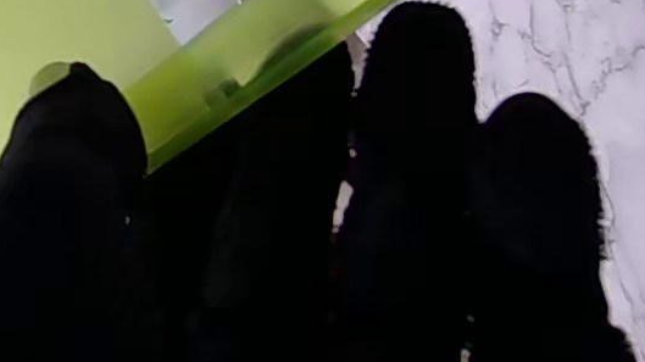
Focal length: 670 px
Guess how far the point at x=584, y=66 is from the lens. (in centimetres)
34.2 centimetres

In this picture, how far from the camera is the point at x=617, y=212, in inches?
14.9 inches

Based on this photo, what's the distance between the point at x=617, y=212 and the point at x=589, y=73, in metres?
0.080 metres

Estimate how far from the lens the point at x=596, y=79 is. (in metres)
0.340 metres

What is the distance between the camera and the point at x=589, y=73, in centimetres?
34.4 centimetres

